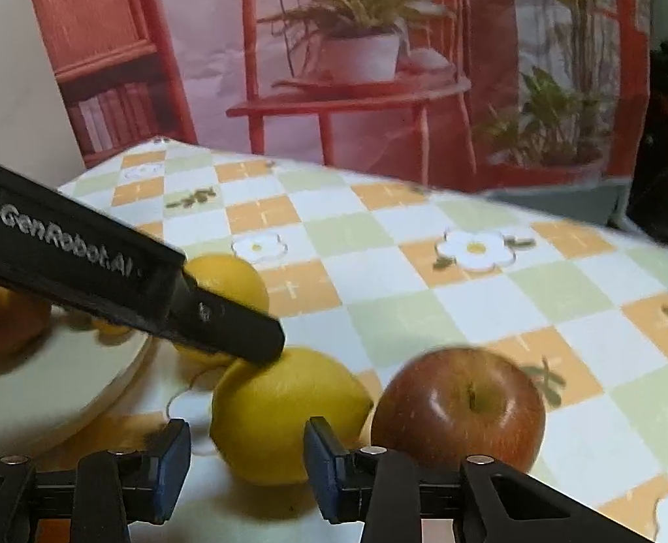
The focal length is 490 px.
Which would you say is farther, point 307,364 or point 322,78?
point 322,78

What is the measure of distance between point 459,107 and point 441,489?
918mm

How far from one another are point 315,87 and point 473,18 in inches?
13.24

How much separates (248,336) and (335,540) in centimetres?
8.9

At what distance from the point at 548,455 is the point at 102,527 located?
0.193 metres

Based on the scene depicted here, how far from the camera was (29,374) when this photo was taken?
0.812 feet

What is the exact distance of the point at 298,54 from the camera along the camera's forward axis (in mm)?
783

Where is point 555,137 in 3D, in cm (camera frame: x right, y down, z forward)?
(49.7, -29.8, 97.2)

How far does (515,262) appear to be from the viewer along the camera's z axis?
0.319 meters

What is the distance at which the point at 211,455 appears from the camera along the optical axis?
208 millimetres

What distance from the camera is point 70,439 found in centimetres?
21.4

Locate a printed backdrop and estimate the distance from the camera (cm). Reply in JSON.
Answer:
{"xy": [334, 22], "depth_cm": 76.3}

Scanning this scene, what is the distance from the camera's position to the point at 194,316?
0.143 metres

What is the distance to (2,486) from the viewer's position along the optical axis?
0.065 meters

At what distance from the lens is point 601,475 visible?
0.181 meters

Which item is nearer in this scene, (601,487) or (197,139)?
(601,487)

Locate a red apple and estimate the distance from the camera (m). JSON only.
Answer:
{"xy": [458, 414], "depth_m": 0.156}

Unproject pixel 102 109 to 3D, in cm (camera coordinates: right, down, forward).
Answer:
(-38.5, -28.8, 73.8)

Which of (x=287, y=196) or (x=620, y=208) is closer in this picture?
(x=287, y=196)
